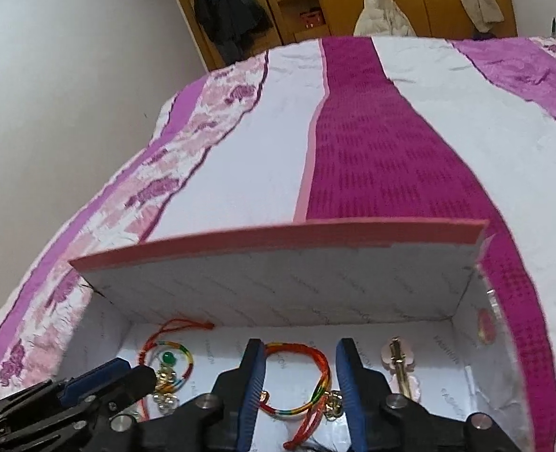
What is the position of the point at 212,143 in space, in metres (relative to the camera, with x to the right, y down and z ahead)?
(-0.136, -0.174, 0.578)

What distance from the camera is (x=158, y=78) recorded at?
211.3 centimetres

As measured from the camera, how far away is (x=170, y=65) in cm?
224.7

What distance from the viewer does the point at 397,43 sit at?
0.784m

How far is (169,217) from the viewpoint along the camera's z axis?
1.187 ft

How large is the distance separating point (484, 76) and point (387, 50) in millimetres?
326

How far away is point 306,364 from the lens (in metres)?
0.156

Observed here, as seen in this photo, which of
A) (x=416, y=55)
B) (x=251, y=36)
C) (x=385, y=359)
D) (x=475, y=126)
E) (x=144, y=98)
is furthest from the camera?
(x=251, y=36)

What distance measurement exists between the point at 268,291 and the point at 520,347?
15.4 centimetres

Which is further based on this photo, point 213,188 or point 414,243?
point 213,188

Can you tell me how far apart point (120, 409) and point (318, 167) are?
307 mm

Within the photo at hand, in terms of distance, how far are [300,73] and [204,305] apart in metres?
0.858

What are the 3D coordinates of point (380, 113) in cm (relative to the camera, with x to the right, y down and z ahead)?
(17.0, -20.0, 45.3)

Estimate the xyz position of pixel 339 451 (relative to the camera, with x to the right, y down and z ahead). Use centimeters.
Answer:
(2.9, 10.9, 10.8)

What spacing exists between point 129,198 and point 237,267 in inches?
16.99

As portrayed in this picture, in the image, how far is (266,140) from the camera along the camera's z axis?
480mm

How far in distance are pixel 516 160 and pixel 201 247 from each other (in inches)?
13.32

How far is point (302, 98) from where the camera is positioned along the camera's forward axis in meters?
0.686

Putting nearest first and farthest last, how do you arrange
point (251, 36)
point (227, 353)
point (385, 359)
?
point (385, 359) → point (227, 353) → point (251, 36)

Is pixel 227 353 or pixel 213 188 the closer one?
pixel 227 353

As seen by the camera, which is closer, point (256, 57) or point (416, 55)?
point (416, 55)

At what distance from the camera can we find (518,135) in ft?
0.935

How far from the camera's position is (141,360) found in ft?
0.605
